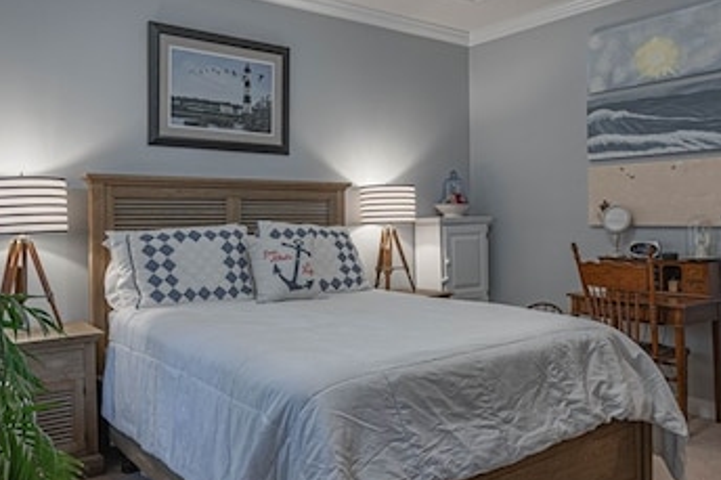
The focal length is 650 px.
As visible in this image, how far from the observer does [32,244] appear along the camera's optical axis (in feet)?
10.3

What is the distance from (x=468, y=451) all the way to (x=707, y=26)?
306cm

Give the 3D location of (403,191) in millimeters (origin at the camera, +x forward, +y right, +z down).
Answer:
(4363, 290, -329)

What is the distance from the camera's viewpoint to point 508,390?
2079 millimetres

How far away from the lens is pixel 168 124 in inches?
144

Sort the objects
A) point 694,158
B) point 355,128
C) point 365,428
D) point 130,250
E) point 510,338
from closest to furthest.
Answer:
1. point 365,428
2. point 510,338
3. point 130,250
4. point 694,158
5. point 355,128

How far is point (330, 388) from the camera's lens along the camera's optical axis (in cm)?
174

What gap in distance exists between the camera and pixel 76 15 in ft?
11.0

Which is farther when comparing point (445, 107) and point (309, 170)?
point (445, 107)

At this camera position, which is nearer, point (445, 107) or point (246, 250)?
point (246, 250)

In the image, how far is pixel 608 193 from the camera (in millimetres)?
4205

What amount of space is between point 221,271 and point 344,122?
162 cm

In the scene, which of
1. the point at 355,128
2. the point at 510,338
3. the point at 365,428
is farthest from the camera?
the point at 355,128

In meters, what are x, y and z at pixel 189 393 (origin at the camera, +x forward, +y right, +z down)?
(2.25, -0.59, 0.53)

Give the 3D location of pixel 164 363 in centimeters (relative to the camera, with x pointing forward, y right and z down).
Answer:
(248, -75, 47)

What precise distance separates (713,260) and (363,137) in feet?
7.59

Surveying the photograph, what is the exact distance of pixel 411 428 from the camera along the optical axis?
184 cm

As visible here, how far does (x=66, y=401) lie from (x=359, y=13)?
307 cm

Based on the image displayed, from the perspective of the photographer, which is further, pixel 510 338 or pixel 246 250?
pixel 246 250

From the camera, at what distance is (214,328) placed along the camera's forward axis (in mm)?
2489

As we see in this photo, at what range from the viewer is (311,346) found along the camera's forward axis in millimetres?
2123

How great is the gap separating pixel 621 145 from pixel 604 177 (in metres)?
0.23

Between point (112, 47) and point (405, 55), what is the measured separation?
7.08 ft
